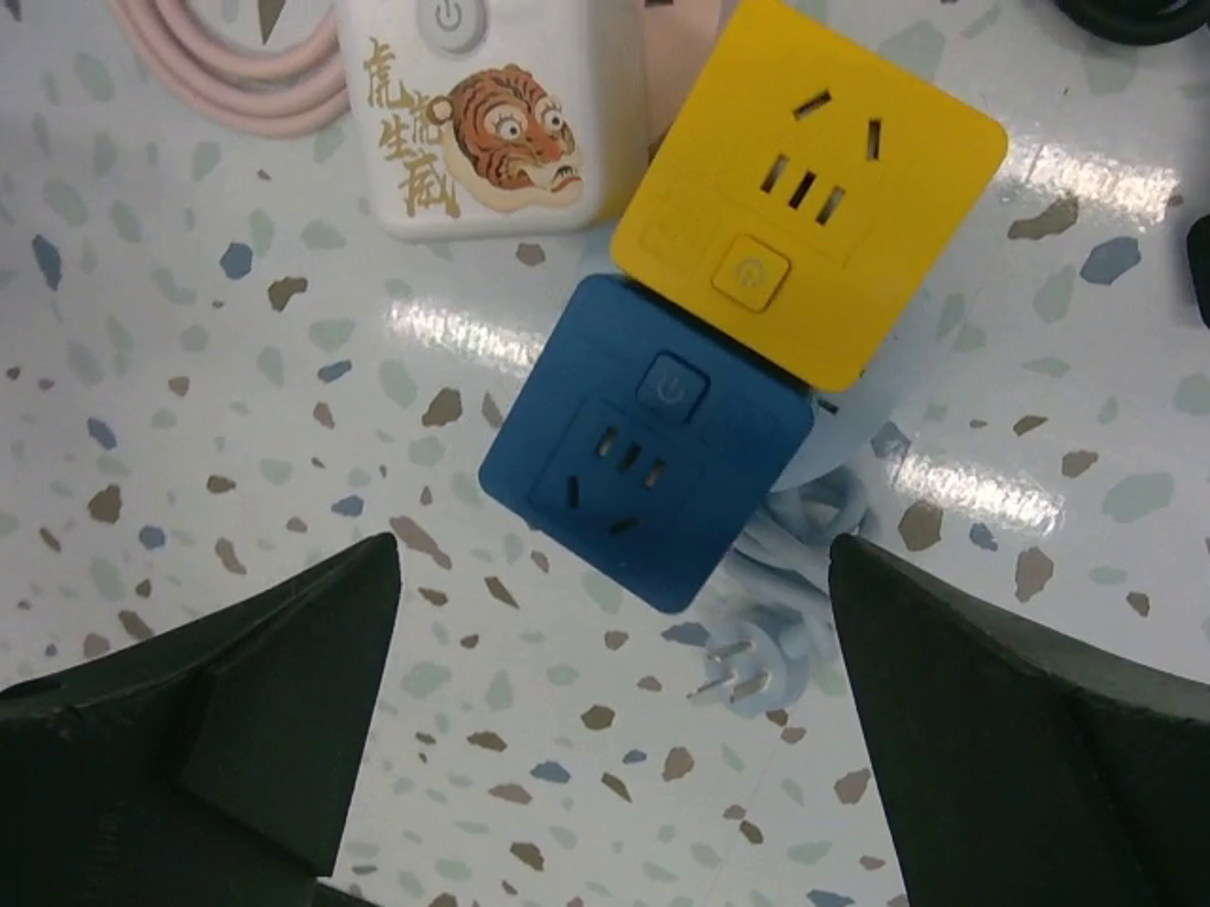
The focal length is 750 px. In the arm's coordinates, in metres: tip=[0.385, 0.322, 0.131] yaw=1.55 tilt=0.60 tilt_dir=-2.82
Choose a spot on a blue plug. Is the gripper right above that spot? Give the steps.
Blue plug: pixel (649, 433)
Spot straight below the gripper: (633, 517)
Error right in the picture ~ 0.004 m
Error up in the picture ~ 0.019 m
Picture right, in the arm's axes = (cos(yaw), sin(yaw)) = (cos(1.55), sin(1.55)) = (0.021, 1.000)
Picture up, in the arm's axes = (-sin(yaw), cos(yaw)) = (-1.000, 0.021)
Move = error right * picture right + error up * picture up = 0.004 * (0.021, 1.000) + 0.019 * (-1.000, 0.021) = (-0.019, 0.004) m
Target = tip + move = (0.385, 0.322) + (-0.019, 0.004) = (0.366, 0.326) m
Length of the move = sqrt((-0.019)**2 + 0.004**2) = 0.019 m
Lined up (within 0.02 m)? 0.019 < 0.02, so yes
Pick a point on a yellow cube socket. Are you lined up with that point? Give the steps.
Yellow cube socket: pixel (817, 174)
Spot straight below the gripper: (633, 517)
Error right in the picture ~ 0.034 m
Error up in the picture ~ 0.073 m
Picture right, in the arm's axes = (cos(yaw), sin(yaw)) = (cos(1.55), sin(1.55)) = (0.021, 1.000)
Picture up, in the arm's axes = (-sin(yaw), cos(yaw)) = (-1.000, 0.021)
Move = error right * picture right + error up * picture up = 0.034 * (0.021, 1.000) + 0.073 * (-1.000, 0.021) = (-0.072, 0.036) m
Target = tip + move = (0.385, 0.322) + (-0.072, 0.036) = (0.313, 0.358) m
Length of the move = sqrt((-0.072)**2 + 0.036**2) = 0.080 m
Lined up (within 0.02 m)? 0.080 >= 0.02, so no
